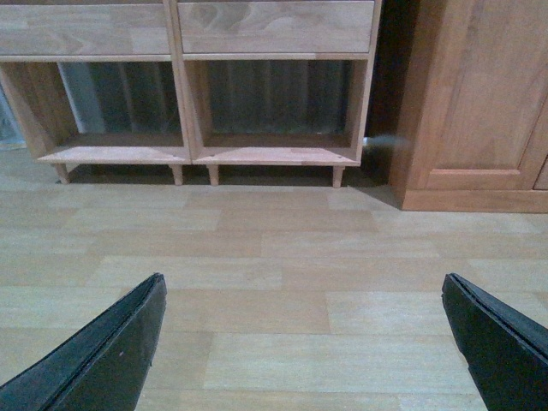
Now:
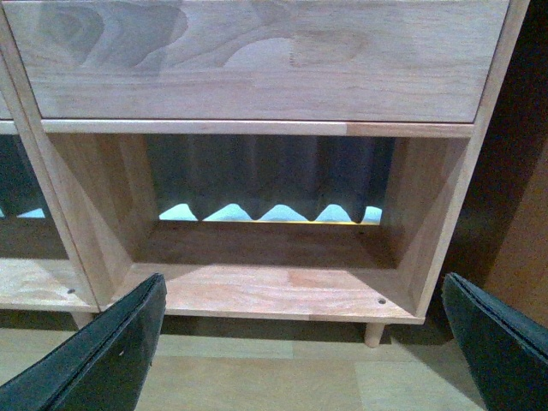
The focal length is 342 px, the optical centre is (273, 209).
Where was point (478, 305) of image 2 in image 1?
on the gripper
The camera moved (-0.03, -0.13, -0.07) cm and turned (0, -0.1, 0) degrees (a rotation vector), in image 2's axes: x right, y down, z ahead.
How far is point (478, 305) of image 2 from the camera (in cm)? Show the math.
In image 1: it moves with the camera, so can't triangulate
Depth by eye ≈ 8.4 cm
